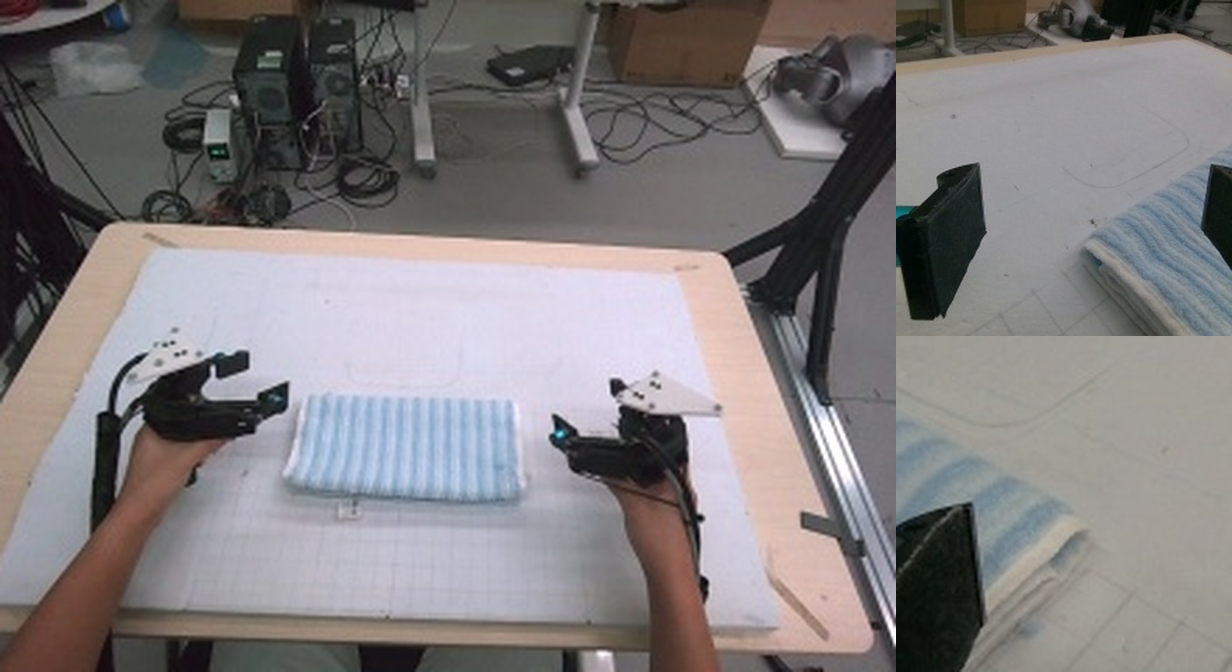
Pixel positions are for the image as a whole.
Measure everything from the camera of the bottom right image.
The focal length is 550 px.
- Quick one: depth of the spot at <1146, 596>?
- From the lens, the spot at <1146, 596> is about 0.186 m away.
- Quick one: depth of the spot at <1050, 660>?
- From the lens, the spot at <1050, 660> is about 0.172 m away.
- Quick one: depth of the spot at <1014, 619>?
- From the lens, the spot at <1014, 619> is about 0.182 m away.
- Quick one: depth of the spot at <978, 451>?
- From the lens, the spot at <978, 451> is about 0.246 m away.
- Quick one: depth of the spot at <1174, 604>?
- From the lens, the spot at <1174, 604> is about 0.184 m away.
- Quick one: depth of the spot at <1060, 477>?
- From the lens, the spot at <1060, 477> is about 0.232 m away.
